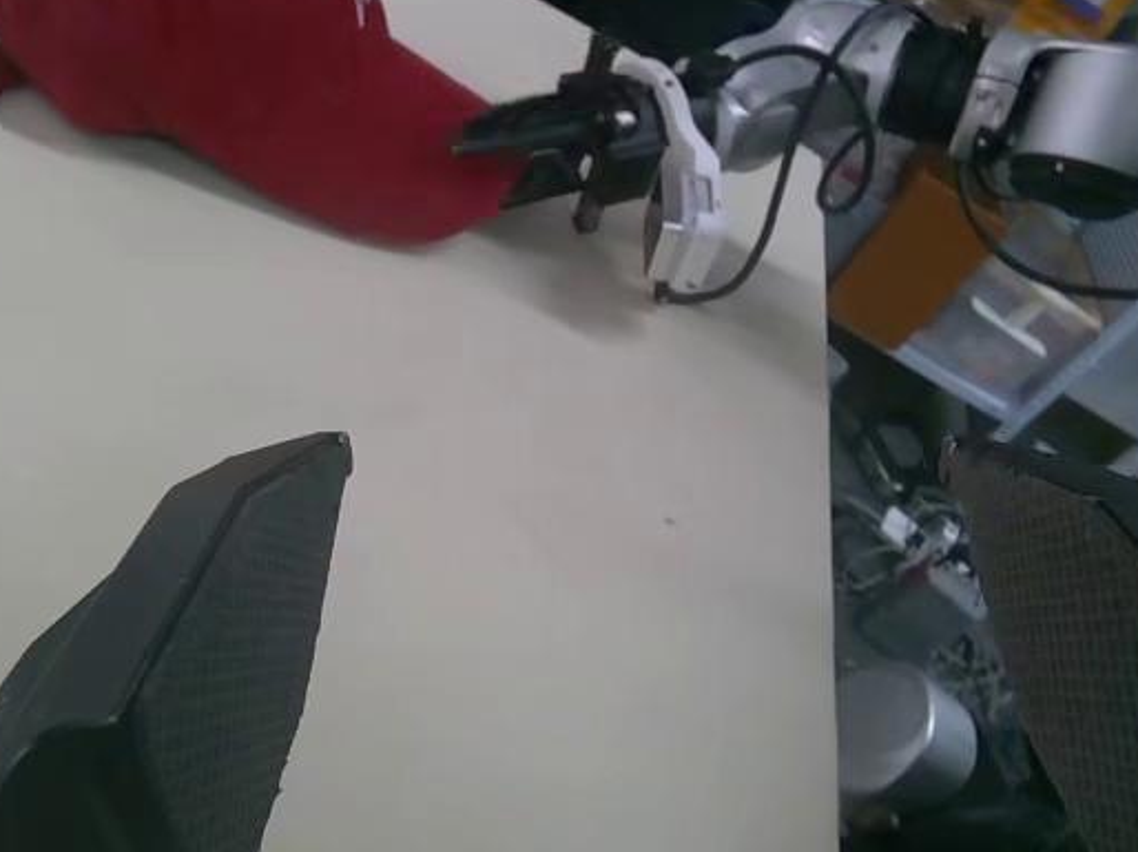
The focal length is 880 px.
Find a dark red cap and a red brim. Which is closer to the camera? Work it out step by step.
Dark red cap: at (193, 5), depth ≈ 33.2 cm
Red brim: at (359, 160), depth ≈ 37.7 cm
Depths: 33.2 < 37.7
Answer: dark red cap
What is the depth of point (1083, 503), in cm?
7.5
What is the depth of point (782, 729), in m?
0.304
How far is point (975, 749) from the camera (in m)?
0.457
